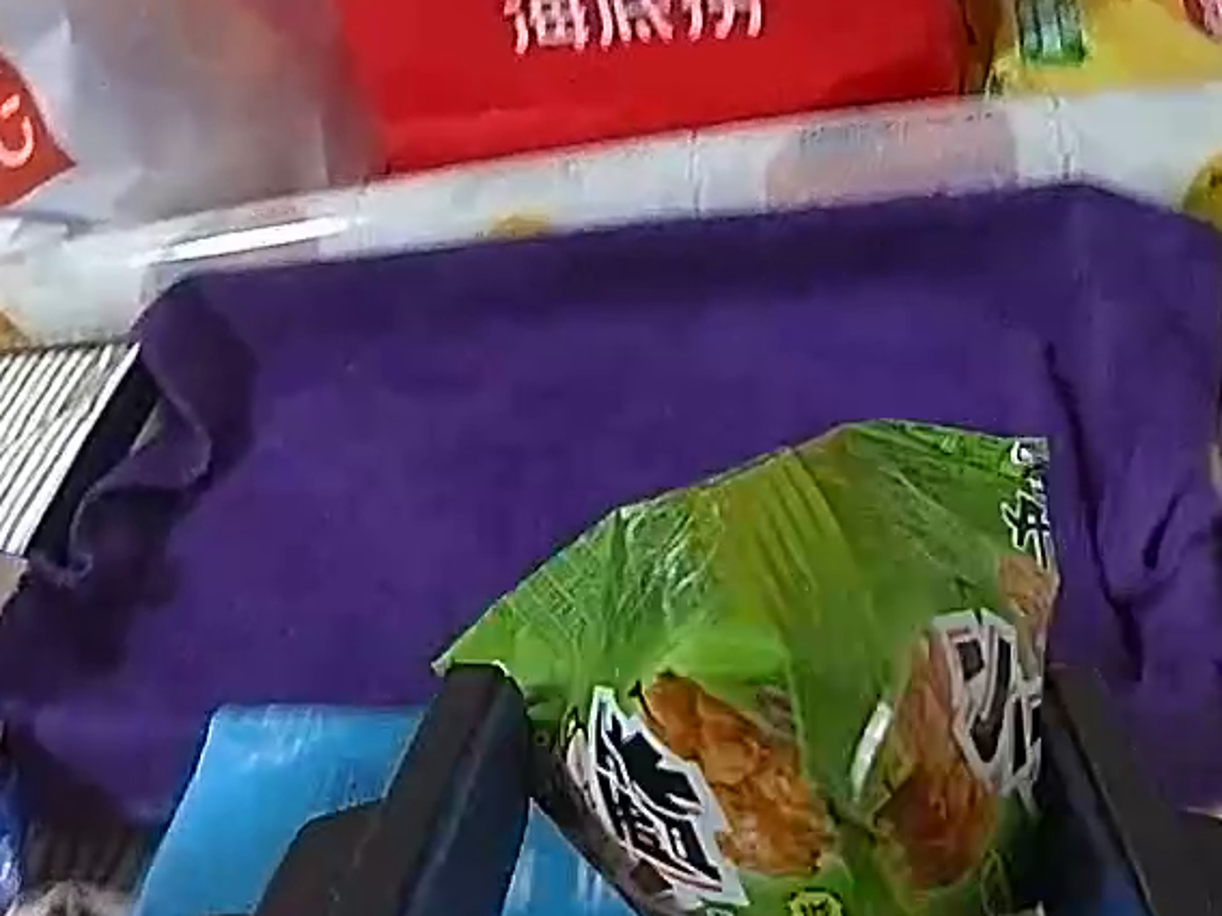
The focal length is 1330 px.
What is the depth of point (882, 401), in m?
0.401
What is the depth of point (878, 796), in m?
0.096
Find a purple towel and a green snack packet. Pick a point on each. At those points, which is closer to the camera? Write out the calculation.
Purple towel: pixel (378, 436), depth ≈ 42.7 cm
Green snack packet: pixel (785, 671), depth ≈ 9.9 cm
Compare the depths: 9.9 < 42.7
Closer: green snack packet
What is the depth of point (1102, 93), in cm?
43.9
